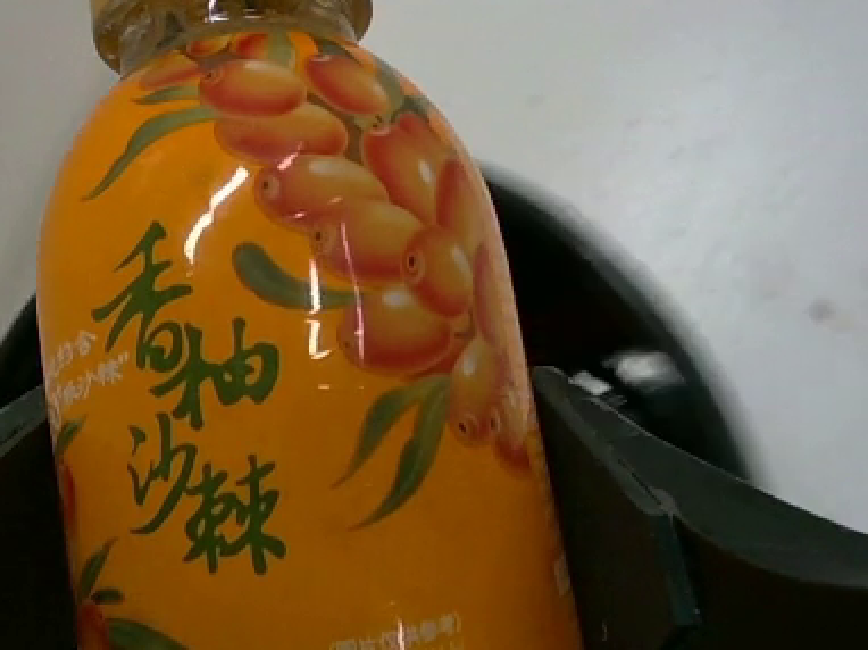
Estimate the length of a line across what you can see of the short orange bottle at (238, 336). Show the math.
True span ≈ 5.9 cm
Endpoints: (45, 363), (511, 300)
Span in pixels = √((511 - 45)² + (363 - 300)²) = 470 px
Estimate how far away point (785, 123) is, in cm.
45.5
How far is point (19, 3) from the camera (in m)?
0.52
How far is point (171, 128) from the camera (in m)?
0.11
